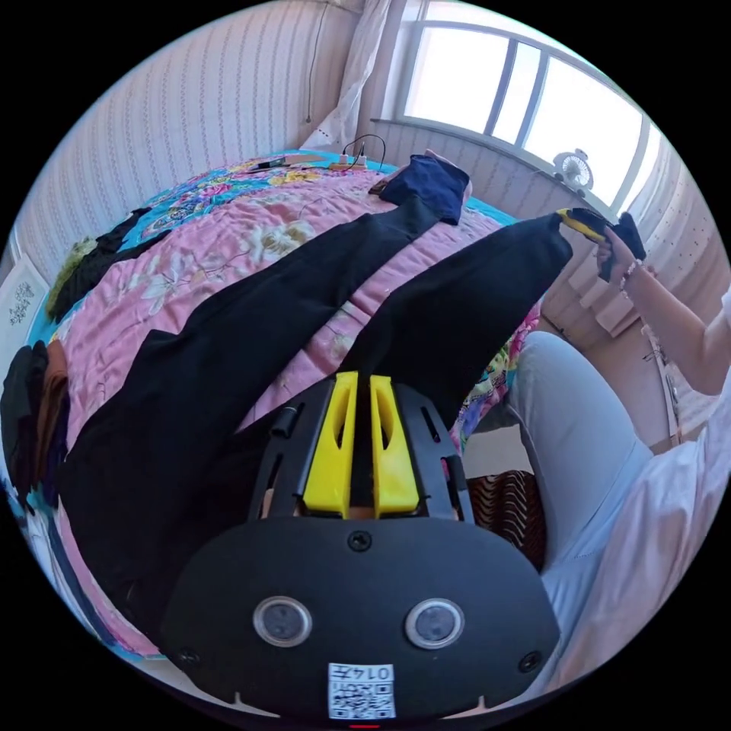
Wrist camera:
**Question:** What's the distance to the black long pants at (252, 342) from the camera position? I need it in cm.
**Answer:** 23.5

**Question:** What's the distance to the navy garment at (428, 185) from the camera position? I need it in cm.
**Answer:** 50.7

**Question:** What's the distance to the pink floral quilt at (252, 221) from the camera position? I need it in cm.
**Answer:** 39.4

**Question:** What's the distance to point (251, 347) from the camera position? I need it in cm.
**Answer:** 23.2

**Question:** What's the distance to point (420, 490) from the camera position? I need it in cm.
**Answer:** 6.4

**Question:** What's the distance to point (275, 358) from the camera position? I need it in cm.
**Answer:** 23.4

